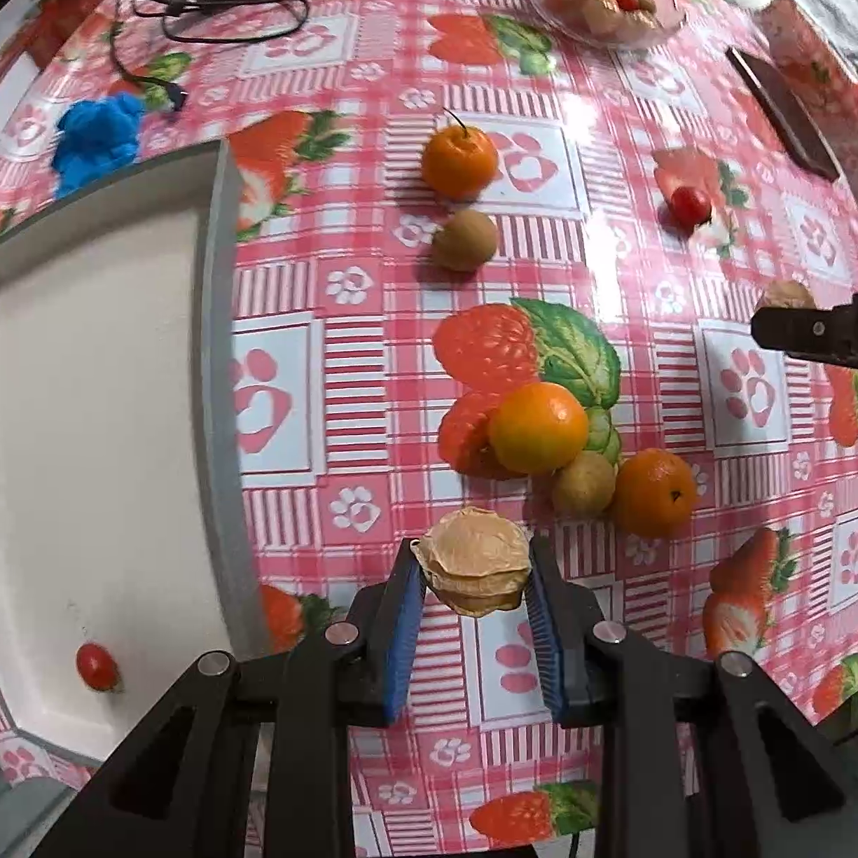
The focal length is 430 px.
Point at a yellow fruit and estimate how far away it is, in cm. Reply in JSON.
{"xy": [539, 429], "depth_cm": 15.1}
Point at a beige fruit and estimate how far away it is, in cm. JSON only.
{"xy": [582, 485], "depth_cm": 16.1}
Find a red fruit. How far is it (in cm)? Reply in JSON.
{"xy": [485, 346], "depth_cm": 17.8}
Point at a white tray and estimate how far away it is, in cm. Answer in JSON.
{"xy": [115, 318], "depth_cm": 14.8}
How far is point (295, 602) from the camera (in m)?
0.16
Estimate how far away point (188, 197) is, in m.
0.15
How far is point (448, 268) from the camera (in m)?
0.18
